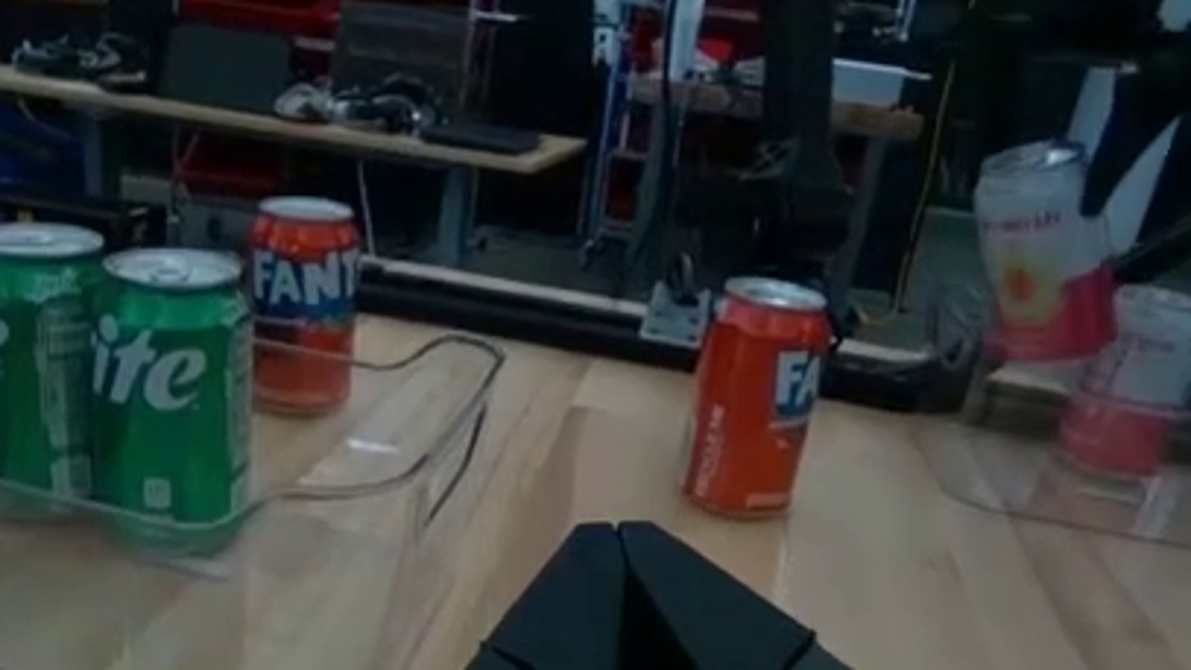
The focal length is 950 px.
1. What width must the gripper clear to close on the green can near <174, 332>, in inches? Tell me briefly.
Roughly 2.5 in.
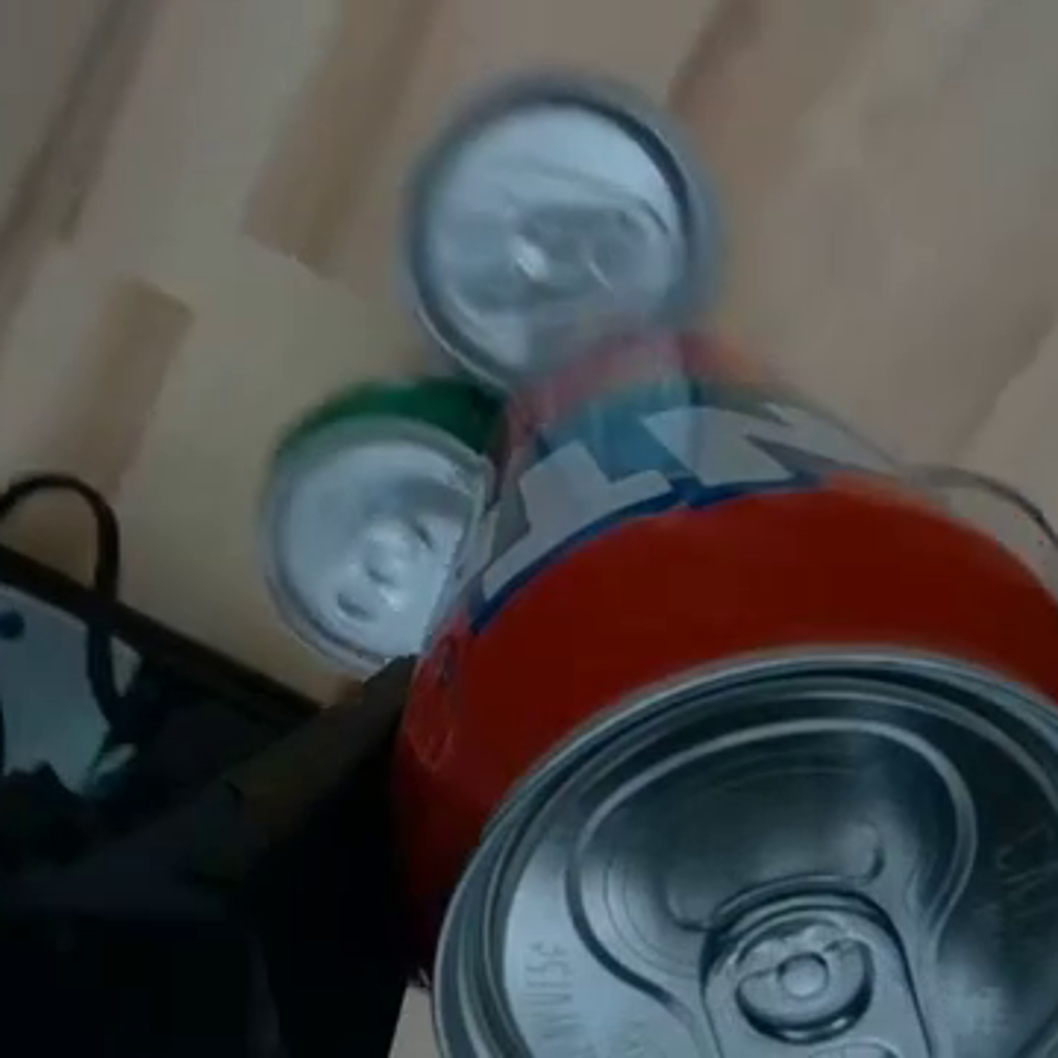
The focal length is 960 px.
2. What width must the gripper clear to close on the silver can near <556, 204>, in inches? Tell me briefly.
Roughly 2.3 in.
